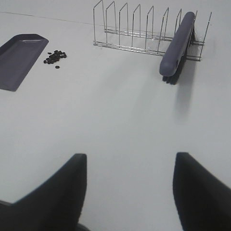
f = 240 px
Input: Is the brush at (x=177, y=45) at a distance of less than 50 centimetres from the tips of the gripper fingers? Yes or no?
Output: yes
